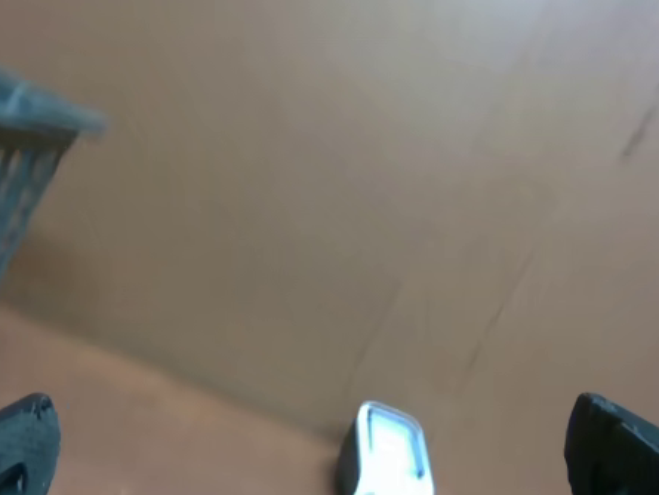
Estimate how far from the lens the point at x=373, y=288 is. Give it in m. About 0.642 meters
Is it the case that the point at x=52, y=107 is closer to the camera than the point at x=647, y=430? (Y/N) N
Does the point at x=243, y=132 fall at a range of less than 0.27 meters from the camera? (Y/N) N
Checking: how far is the point at x=486, y=374 from my camera right now? Give it in m. About 0.676 meters
What's the camera depth reading for the point at x=225, y=147? Give it in m. About 0.600 meters
Depth to the point at x=406, y=381, please. Give it in m. About 0.664 meters
